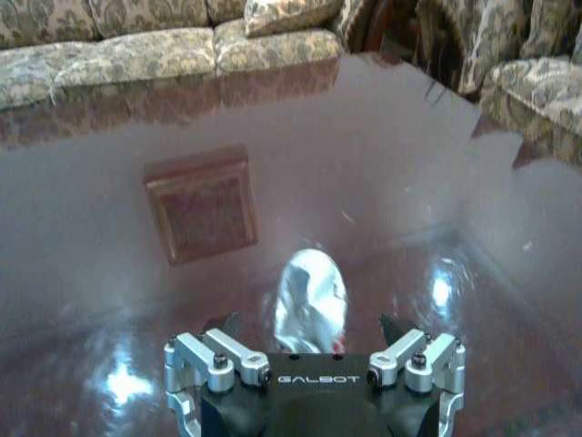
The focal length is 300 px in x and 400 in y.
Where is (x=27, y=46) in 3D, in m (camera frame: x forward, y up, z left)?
(1.366, 0.610, 1.234)

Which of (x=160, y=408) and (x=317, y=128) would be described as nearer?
(x=160, y=408)

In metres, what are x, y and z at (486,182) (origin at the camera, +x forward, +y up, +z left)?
(0.422, 0.043, -0.277)

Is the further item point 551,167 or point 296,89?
point 296,89

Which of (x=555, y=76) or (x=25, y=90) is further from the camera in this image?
(x=25, y=90)

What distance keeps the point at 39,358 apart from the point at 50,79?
1114 millimetres

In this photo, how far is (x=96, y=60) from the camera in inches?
42.28

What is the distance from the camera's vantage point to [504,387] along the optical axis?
239mm

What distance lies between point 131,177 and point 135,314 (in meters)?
0.238

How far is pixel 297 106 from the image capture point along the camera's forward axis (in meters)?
0.631

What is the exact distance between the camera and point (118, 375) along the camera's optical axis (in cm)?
26.0

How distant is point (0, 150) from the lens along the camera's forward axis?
573 mm

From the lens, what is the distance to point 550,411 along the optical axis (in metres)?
0.227

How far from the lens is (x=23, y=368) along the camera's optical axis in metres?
0.271

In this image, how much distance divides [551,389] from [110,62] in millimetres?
1298

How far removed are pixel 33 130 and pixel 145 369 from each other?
23.77 inches

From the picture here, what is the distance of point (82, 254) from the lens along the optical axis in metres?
0.365

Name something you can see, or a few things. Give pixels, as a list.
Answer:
- can (312, 301)
